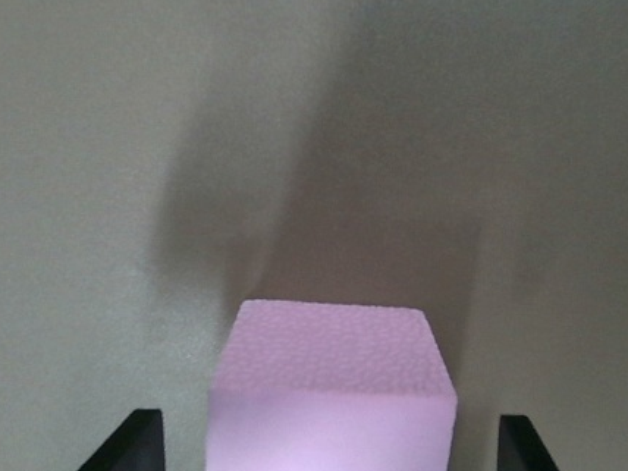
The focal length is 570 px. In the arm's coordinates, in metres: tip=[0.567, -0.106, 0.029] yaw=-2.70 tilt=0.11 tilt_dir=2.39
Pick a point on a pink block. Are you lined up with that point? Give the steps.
Pink block: at (332, 429)
Where the gripper would land: (331, 444)
Gap right in the picture ≈ 0.001 m
Gap up in the picture ≈ 0.019 m
Picture right, in the arm's axes = (cos(yaw), sin(yaw)) = (cos(-2.70), sin(-2.70)) = (-0.904, -0.427)
Picture up, in the arm's axes = (-sin(yaw), cos(yaw)) = (0.427, -0.904)
Move = gap right × picture right + gap up × picture up = 0.001 × (-0.904, -0.427) + 0.019 × (0.427, -0.904) = (0.007, -0.018) m
Goal = tip + move = (0.567, -0.106) + (0.007, -0.018) = (0.574, -0.124) m
Distance to move = √(0.007² + (-0.018)²) = 0.019 m
Lined up (within 0.02 m)? 0.019 < 0.02, so yes
